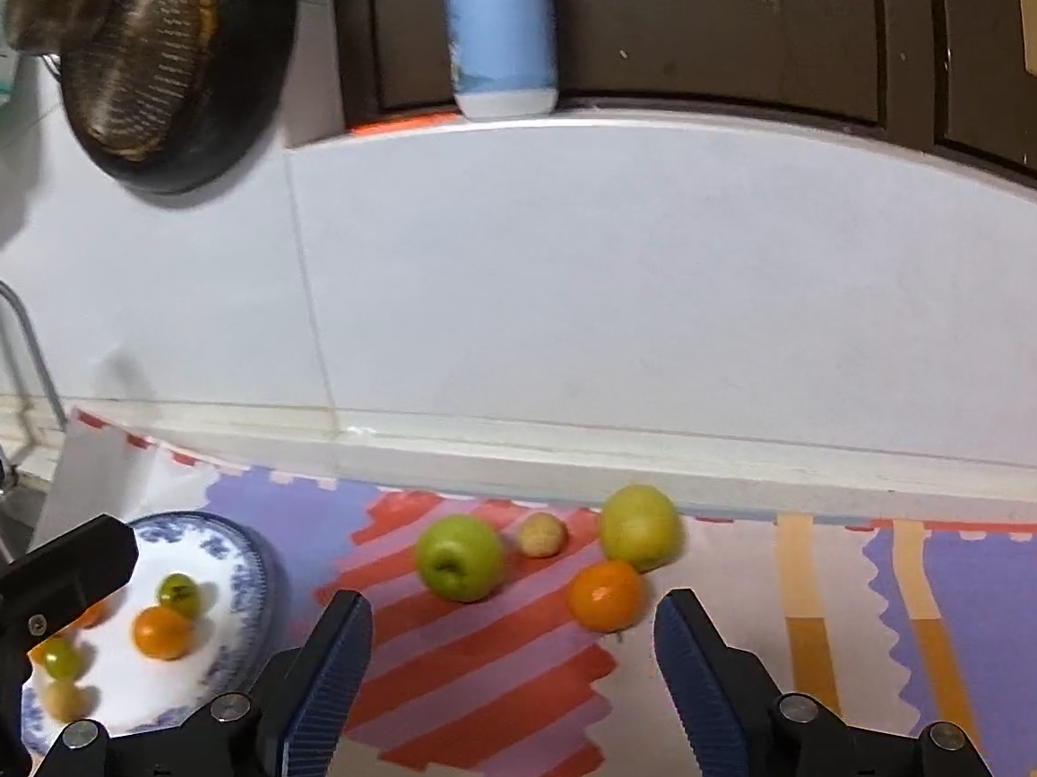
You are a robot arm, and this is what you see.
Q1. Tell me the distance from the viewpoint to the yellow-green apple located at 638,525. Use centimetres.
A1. 29.8 cm.

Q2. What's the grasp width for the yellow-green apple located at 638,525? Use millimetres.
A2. 47 mm.

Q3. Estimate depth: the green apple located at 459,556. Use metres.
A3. 0.288 m.

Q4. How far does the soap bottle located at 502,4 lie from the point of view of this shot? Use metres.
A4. 0.220 m.

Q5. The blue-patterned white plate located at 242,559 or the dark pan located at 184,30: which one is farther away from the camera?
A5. The blue-patterned white plate.

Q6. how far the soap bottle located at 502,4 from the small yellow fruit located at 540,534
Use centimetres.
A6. 30.4 cm.

